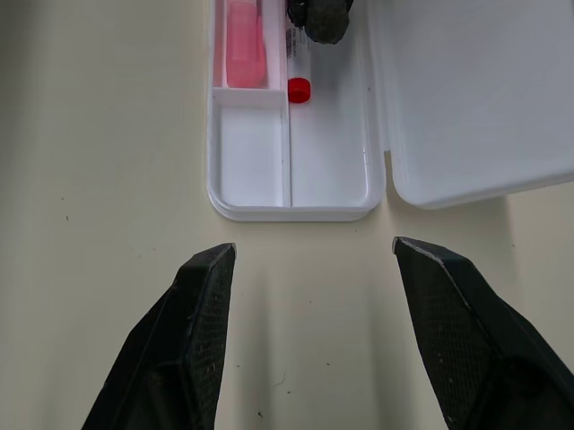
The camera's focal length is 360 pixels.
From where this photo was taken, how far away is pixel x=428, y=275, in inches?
3.2 inches
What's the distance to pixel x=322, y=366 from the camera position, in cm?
15.9 centimetres
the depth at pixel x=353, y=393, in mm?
158 millimetres
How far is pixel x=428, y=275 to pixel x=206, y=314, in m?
0.050 metres
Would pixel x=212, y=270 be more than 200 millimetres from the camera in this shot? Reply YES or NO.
NO
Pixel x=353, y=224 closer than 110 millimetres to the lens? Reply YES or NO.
NO
